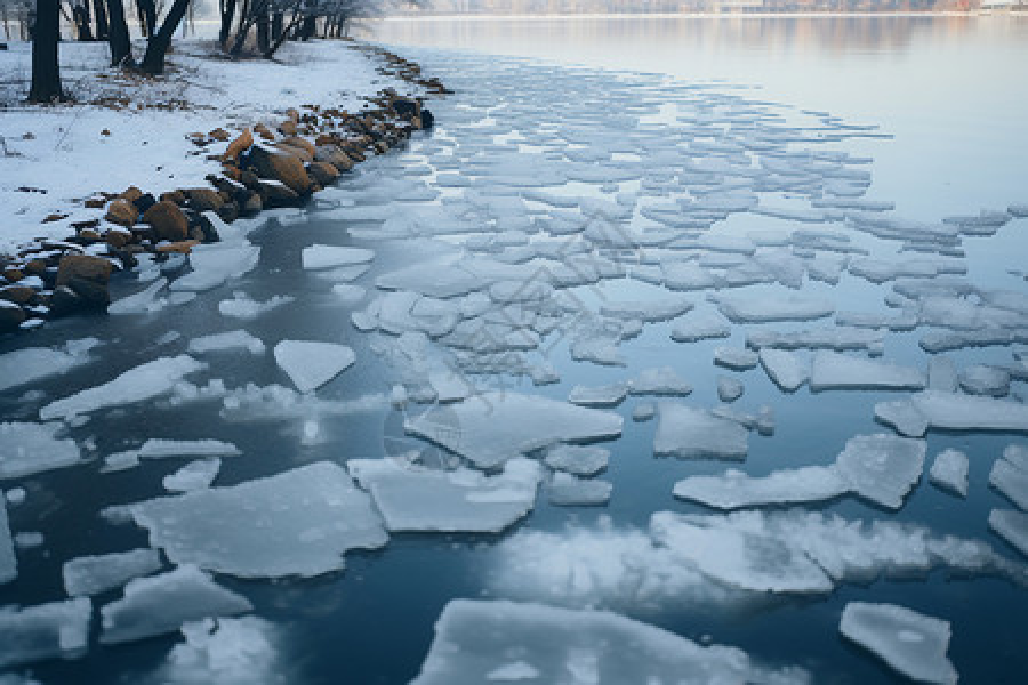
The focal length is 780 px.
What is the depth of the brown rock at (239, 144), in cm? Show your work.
Endpoints: (222, 160), (253, 132)
Actual size ≈ 36.2 cm
Size in pixels = √((253 - 222)² + (160 - 132)²) = 42 px
Distance = focal length · actual size / size in pixels = 780 · 36.2 / 42 = 672.3 cm
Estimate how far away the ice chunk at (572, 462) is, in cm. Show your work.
Endpoints: (543, 458), (609, 462)
Actual size ≈ 22.3 cm
Size in pixels = √((609 - 543)² + (462 - 458)²) = 66 px
Distance = focal length · actual size / size in pixels = 780 · 22.3 / 66 = 263.5 cm
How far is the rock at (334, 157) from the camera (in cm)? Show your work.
Endpoints: (317, 147), (352, 165)
Actual size ≈ 38.5 cm
Size in pixels = √((352 - 317)² + (165 - 147)²) = 39 px
Distance = focal length · actual size / size in pixels = 780 · 38.5 / 39 = 770.0 cm
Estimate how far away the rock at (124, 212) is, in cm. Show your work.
Endpoints: (104, 215), (139, 215)
Actual size ≈ 22.7 cm
Size in pixels = 139 - 104 = 35 px
Distance = focal length · actual size / size in pixels = 780 · 22.7 / 35 = 505.9 cm
